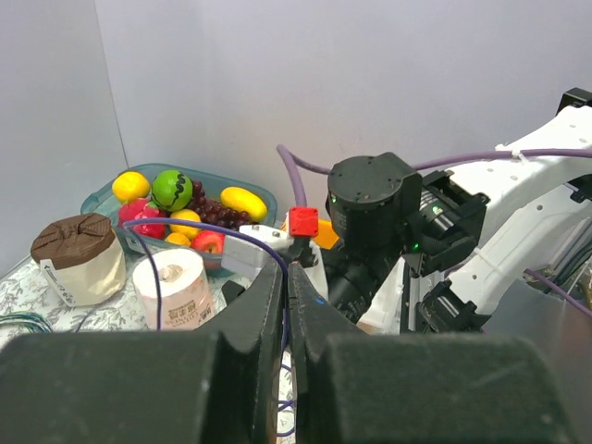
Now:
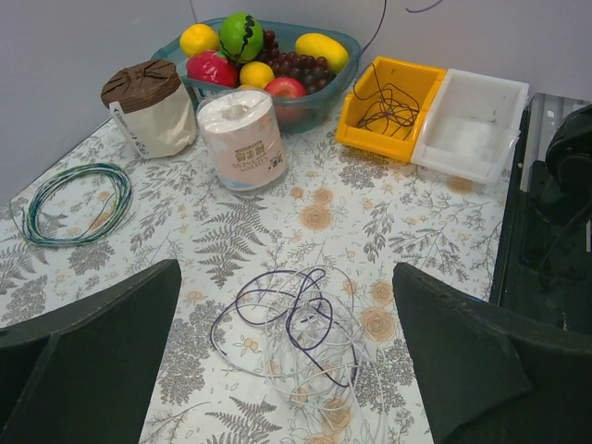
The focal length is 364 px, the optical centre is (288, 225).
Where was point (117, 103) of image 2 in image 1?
[48, 260]
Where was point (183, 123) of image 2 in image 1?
[114, 273]
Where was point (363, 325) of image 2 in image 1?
out of view
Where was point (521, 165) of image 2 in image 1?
[408, 304]
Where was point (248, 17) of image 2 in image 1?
[179, 175]
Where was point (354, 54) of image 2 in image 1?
[272, 208]
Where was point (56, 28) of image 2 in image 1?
out of view
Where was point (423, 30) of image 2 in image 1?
[326, 189]
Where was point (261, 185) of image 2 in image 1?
hidden
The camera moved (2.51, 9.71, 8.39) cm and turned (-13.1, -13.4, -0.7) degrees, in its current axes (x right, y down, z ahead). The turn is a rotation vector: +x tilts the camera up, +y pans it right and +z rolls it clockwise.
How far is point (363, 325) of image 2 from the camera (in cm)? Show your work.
In image 1: out of view, so can't triangulate
Estimated depth ≈ 40.9 cm
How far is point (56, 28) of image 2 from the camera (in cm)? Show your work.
In image 1: out of view, so can't triangulate
Estimated depth ≈ 59.6 cm
